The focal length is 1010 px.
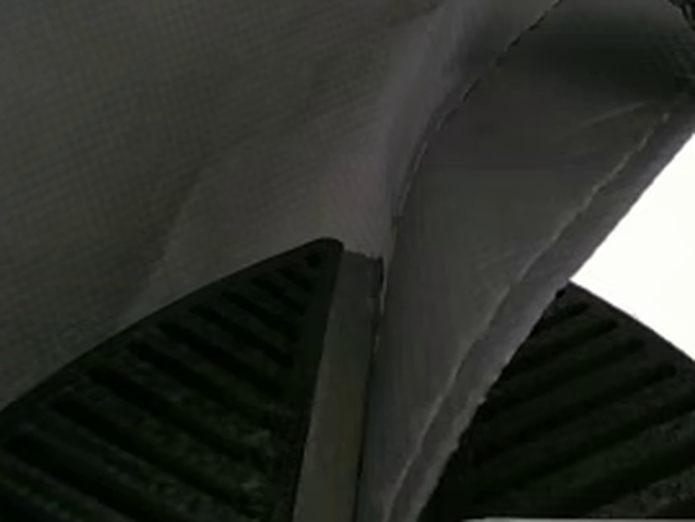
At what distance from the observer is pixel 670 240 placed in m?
0.470

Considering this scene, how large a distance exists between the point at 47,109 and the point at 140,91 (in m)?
0.019

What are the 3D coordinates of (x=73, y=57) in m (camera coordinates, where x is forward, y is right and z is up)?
(0.200, -0.053, 0.040)

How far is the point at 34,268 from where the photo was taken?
193mm

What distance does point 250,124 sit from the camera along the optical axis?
21.3 cm

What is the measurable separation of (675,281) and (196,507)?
419 mm

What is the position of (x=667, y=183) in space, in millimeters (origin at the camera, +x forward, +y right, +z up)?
(474, 156, 37)

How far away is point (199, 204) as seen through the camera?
209mm

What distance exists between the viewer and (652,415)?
0.091 m

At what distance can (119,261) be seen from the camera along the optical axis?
201 millimetres

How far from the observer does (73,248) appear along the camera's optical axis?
197 mm

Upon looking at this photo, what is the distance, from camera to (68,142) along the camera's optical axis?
198 mm

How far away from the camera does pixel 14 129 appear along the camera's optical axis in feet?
0.634

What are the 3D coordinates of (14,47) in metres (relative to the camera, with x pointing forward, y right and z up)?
(0.194, -0.062, 0.041)
